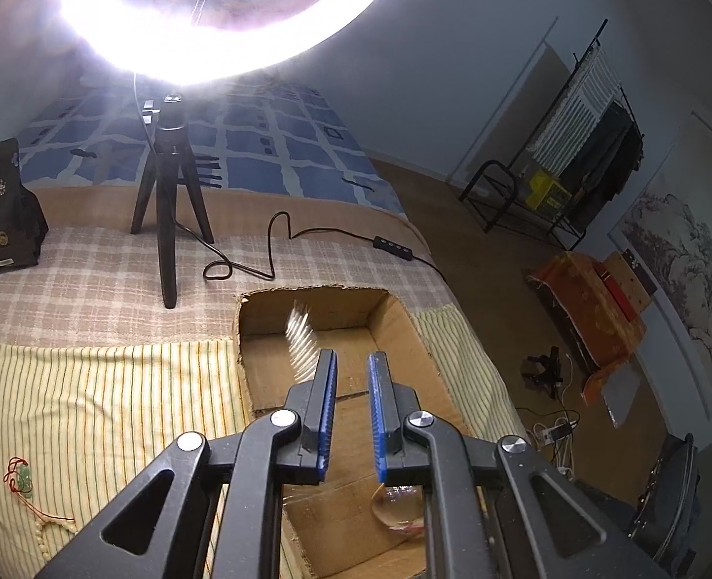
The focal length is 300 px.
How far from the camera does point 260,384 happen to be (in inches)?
10.15

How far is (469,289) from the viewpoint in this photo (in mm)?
1213

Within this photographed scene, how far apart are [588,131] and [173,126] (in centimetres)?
227.9

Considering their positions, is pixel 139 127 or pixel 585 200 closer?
pixel 139 127

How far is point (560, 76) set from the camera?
1.41m

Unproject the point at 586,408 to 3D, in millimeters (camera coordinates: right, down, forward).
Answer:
(1089, 569, 1042)

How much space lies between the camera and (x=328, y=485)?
220 millimetres

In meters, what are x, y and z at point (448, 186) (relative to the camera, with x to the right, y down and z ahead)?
(0.649, -0.712, 1.967)

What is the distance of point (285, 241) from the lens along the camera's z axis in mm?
407

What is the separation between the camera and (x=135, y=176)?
1.235ft

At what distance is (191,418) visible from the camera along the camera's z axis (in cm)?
21.2

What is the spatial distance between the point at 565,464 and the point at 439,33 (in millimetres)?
2035

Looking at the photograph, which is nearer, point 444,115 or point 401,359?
point 401,359

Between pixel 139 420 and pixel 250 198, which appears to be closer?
pixel 139 420

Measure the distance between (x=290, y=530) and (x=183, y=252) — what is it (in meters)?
0.31

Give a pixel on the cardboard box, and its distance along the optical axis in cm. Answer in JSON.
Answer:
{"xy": [402, 316], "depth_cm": 32.0}

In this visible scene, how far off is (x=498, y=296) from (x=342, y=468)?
1237mm

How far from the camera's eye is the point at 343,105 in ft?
4.58
